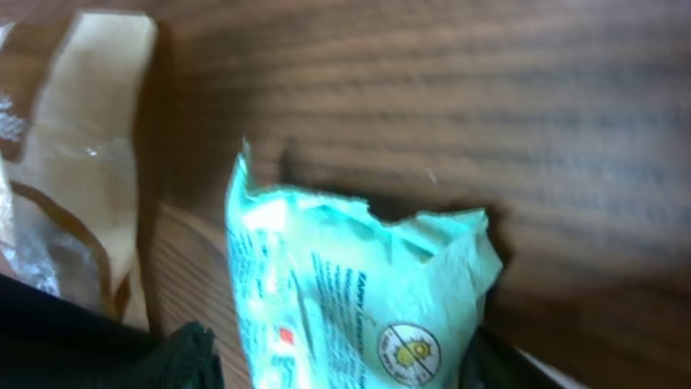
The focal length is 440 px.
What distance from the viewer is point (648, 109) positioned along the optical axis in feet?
0.25

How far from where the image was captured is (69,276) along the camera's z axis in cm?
17.9

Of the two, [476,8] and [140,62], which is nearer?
[476,8]

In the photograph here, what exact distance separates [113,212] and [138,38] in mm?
69

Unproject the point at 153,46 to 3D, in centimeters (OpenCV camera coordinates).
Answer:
(-7.1, -5.5, 16.0)

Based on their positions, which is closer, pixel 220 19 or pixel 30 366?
pixel 30 366

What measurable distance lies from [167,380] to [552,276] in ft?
0.26

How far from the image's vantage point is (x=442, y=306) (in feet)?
0.29

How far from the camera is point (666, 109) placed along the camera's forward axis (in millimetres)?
76

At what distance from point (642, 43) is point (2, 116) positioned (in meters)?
0.22

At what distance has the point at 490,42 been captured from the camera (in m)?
0.09

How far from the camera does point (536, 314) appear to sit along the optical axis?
0.315ft

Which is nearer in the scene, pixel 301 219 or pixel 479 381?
pixel 479 381

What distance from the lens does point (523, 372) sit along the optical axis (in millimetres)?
71

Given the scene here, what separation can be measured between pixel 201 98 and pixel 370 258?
0.10 meters

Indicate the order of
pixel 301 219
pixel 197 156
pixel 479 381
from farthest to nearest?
1. pixel 197 156
2. pixel 301 219
3. pixel 479 381

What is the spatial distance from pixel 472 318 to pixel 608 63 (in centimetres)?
5.6

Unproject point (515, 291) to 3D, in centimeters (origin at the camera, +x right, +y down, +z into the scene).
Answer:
(3.9, 2.2, 9.8)

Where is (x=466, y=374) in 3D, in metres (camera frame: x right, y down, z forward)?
(0.026, 0.038, 0.092)

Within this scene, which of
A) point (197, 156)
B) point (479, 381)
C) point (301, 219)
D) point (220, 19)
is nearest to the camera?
point (479, 381)

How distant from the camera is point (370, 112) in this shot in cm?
11.5

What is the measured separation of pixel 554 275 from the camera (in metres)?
0.09
